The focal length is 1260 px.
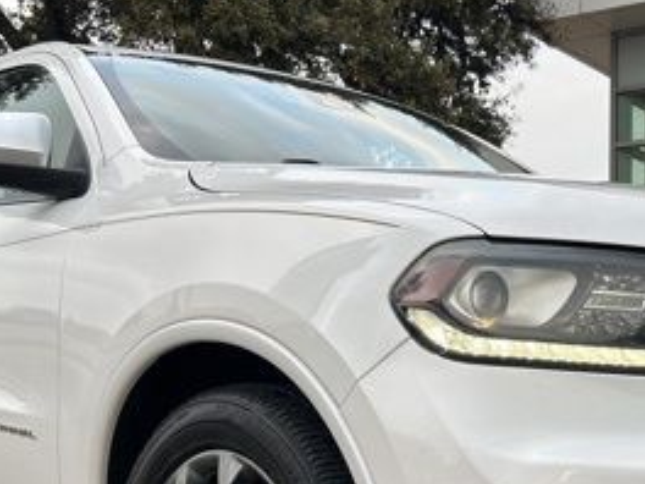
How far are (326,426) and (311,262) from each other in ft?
1.00

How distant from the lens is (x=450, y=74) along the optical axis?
12.5m

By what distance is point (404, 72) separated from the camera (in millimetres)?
11425

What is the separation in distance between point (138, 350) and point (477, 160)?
1678mm

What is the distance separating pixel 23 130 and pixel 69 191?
7.2 inches

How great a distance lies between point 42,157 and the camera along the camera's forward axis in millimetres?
3211

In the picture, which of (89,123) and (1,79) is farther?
(1,79)

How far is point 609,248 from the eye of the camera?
2.15 metres

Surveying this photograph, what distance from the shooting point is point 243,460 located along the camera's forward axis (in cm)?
246

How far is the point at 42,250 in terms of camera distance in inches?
127

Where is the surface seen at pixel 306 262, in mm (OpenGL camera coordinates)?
(-28, -40, -2364)

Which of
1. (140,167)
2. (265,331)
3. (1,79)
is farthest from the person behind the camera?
(1,79)

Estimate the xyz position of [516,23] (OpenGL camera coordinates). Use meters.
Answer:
(2.04, 2.29, -13.22)

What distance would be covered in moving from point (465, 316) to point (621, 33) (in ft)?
42.7

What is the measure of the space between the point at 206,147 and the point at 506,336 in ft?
4.36

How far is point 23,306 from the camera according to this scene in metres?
3.24

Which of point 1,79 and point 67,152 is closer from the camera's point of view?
point 67,152

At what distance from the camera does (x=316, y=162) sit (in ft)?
10.6

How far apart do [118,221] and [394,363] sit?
1061 millimetres

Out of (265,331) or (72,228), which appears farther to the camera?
(72,228)

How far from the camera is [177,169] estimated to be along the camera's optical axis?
9.71ft

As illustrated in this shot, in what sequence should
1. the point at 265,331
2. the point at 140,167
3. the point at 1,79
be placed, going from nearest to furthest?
1. the point at 265,331
2. the point at 140,167
3. the point at 1,79

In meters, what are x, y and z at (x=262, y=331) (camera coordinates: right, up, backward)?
(-0.11, -0.17, -2.40)
